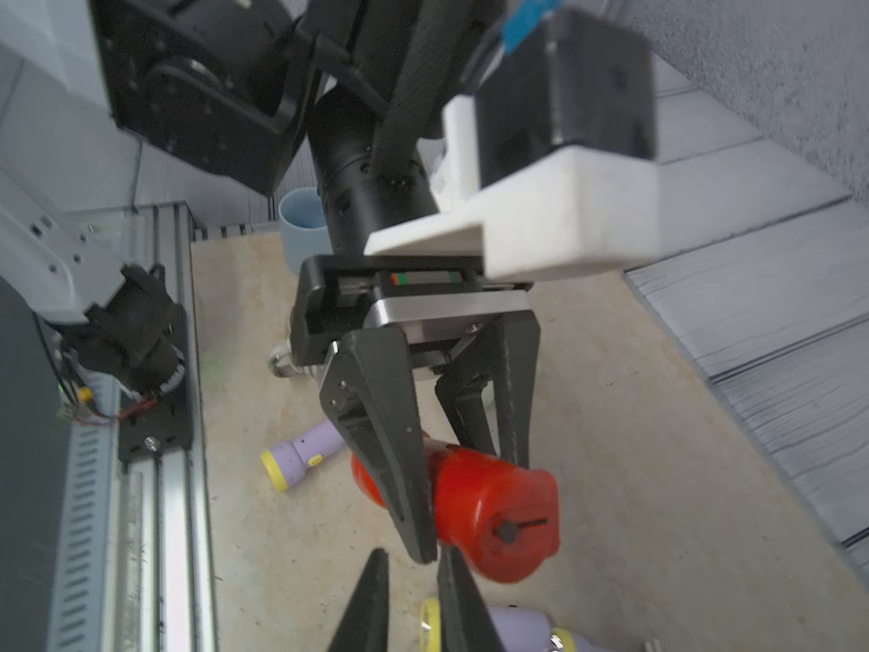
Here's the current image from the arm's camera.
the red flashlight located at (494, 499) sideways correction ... Right 2 cm
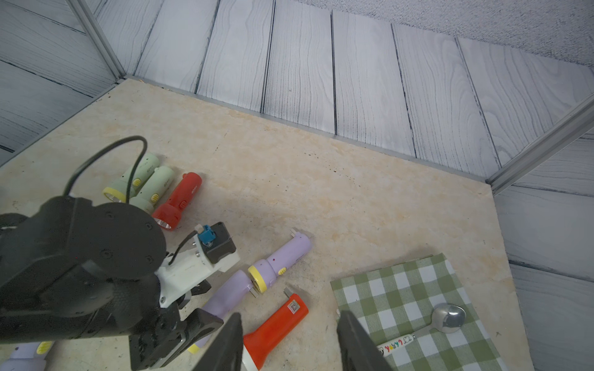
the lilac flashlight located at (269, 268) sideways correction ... Left 4 cm
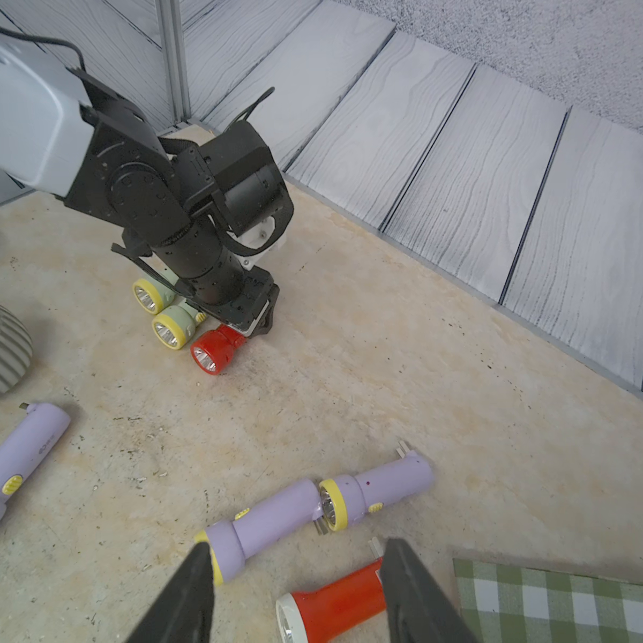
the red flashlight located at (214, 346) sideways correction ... Left 11 cm
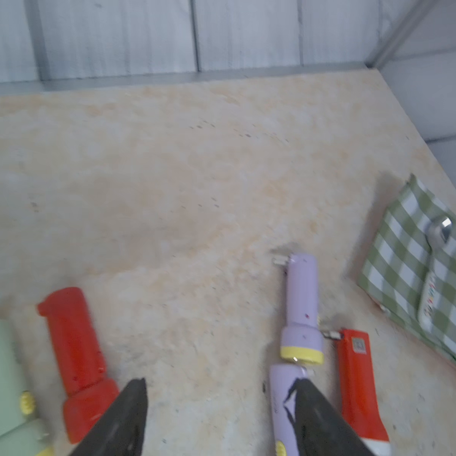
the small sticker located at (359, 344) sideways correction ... Right 17 cm
